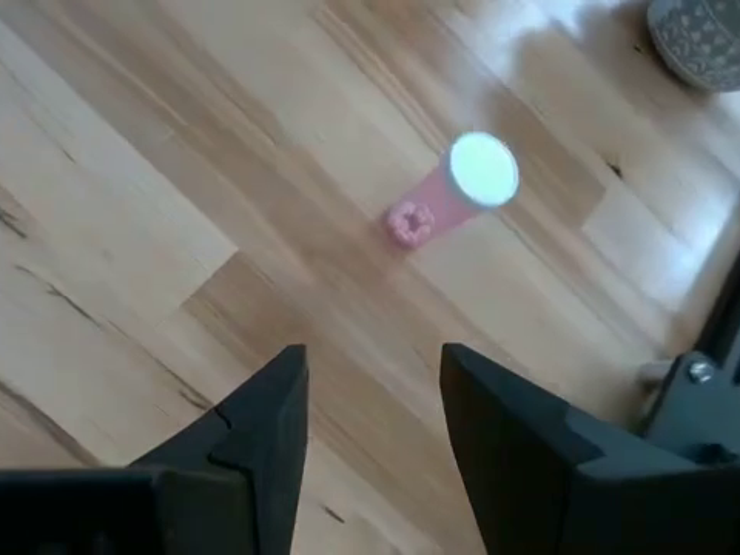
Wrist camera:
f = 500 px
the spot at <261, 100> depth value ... 21 centimetres
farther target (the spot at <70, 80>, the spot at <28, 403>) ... The spot at <70, 80>
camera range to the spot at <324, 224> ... 21 centimetres
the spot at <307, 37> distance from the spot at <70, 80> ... 10 centimetres
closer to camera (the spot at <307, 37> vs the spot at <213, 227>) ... The spot at <213, 227>
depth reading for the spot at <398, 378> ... 21 centimetres
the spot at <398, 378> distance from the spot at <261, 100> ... 13 centimetres
